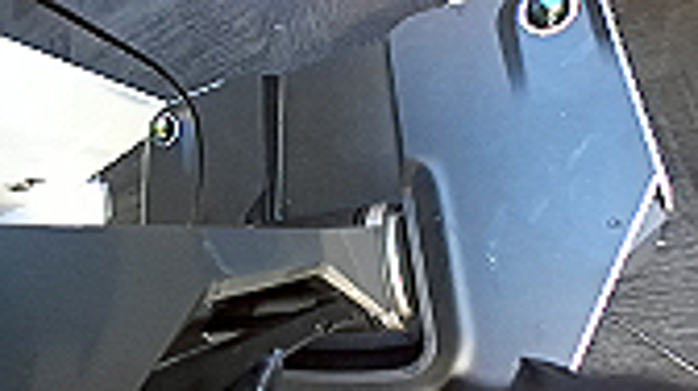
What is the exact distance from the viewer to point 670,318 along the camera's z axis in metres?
0.391

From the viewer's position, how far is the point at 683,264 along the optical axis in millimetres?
391

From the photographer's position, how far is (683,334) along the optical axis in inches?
15.23

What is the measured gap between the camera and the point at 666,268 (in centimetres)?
39.6
